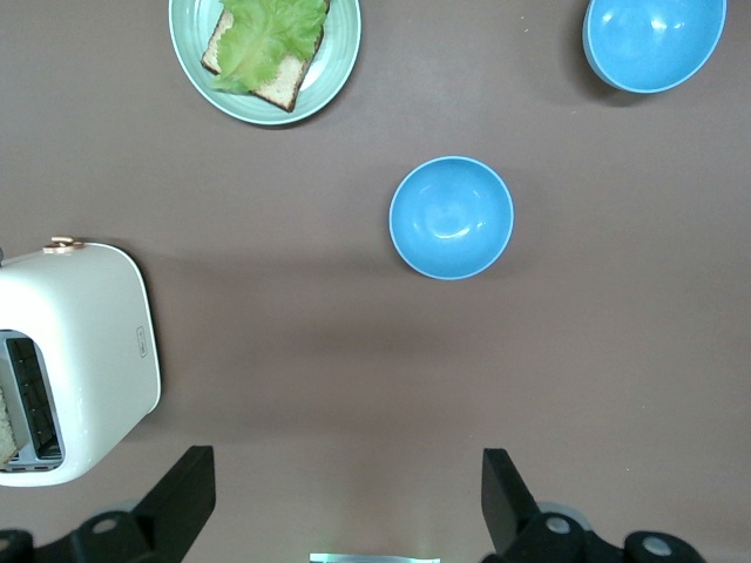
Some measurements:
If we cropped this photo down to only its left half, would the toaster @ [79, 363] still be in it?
yes
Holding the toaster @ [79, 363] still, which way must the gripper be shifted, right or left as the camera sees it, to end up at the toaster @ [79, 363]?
left
